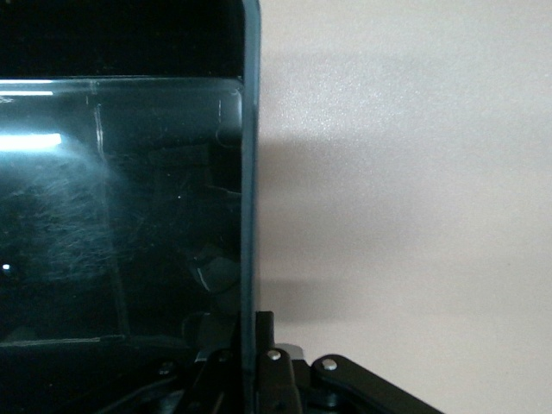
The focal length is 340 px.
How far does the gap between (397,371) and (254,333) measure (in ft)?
0.462

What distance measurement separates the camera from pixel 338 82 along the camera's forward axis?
0.575 ft

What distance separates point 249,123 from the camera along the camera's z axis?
9.5 cm

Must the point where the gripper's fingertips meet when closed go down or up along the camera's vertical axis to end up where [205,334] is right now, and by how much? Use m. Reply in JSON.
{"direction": "down", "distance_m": 0.020}

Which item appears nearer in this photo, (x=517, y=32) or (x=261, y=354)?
(x=261, y=354)

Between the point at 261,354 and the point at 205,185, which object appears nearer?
the point at 261,354

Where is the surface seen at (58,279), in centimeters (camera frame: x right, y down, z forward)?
(-13.5, 4.4, 20.2)

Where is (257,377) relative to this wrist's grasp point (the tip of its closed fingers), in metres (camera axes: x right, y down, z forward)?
(0.004, -0.007, -0.060)

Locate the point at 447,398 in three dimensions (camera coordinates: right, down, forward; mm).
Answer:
(110, 123, 214)

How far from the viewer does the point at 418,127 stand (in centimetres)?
17.9

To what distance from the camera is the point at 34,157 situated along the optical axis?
18.5 cm

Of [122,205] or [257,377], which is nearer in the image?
[257,377]

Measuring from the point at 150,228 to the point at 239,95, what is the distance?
0.302ft

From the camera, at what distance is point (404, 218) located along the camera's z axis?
0.190 metres

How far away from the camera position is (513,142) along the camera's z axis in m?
0.180

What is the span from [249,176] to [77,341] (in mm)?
190

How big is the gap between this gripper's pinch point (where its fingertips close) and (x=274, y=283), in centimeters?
4.0

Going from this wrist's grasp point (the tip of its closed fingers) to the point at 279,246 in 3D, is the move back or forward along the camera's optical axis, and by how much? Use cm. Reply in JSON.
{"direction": "forward", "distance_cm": 3.1}

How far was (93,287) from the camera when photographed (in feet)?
0.667

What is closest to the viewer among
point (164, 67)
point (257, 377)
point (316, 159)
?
point (257, 377)

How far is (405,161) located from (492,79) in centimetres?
6.0

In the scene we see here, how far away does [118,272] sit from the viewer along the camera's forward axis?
0.201 meters

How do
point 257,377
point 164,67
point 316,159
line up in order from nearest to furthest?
1. point 257,377
2. point 164,67
3. point 316,159

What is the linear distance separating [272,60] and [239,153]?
0.052m

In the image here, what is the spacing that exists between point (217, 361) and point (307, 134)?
12.0 centimetres

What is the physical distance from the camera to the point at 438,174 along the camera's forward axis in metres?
0.185

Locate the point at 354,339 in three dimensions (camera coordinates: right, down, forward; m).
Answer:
(0.047, 0.082, 0.207)
